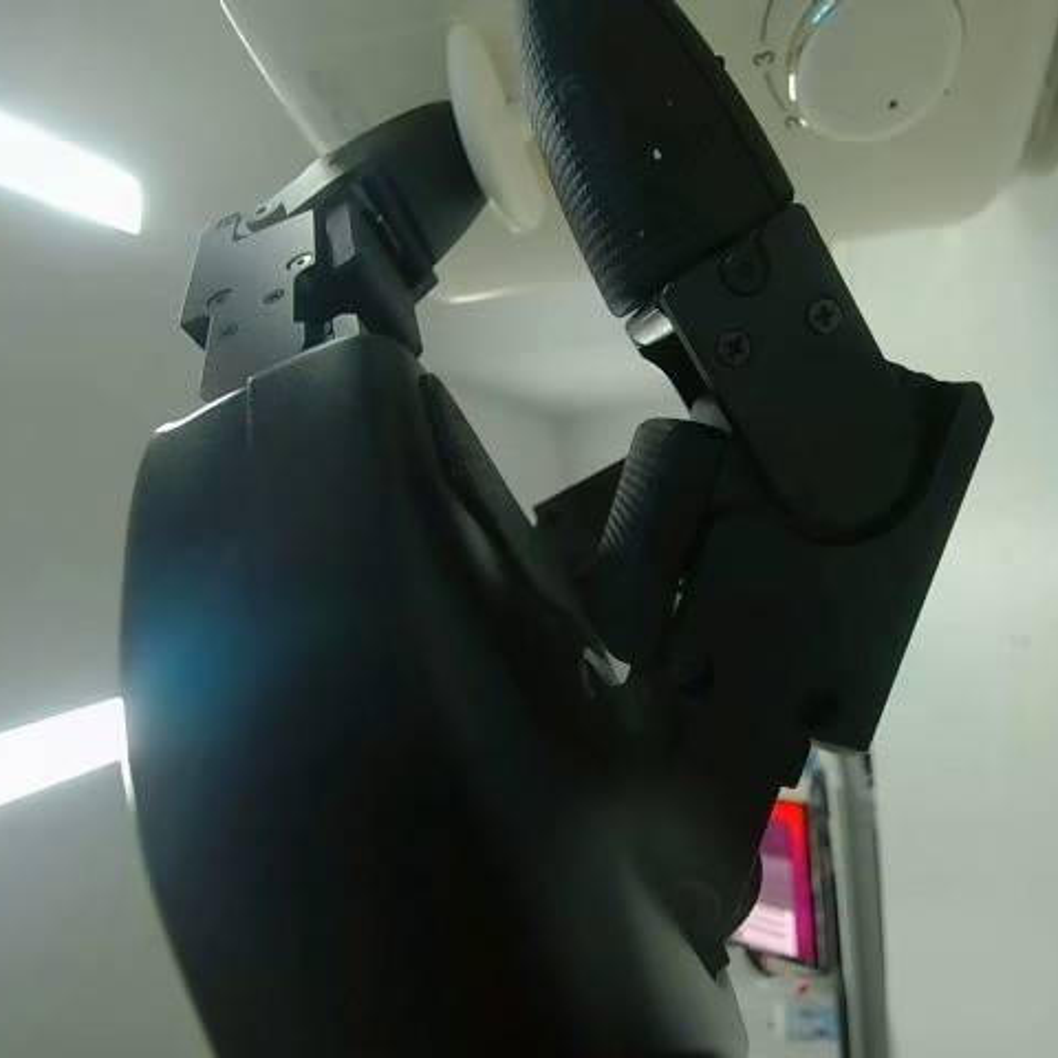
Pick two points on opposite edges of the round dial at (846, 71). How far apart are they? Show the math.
Real size ~ 2.9 cm
Edges: (787, 71), (955, 71)
Size in pixels = 955 - 787 = 168 px
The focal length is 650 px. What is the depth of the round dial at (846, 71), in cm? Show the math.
Distance from the camera = focal length * real size / size in pixels = 650 * 2.9 / 168 = 11.2 cm
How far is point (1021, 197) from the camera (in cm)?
17.2
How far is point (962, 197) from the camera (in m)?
0.153
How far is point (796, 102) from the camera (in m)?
0.120
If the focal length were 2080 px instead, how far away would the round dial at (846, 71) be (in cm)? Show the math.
Distance from the camera = focal length * real size / size in pixels = 2080 * 2.9 / 168 = 35.9 cm
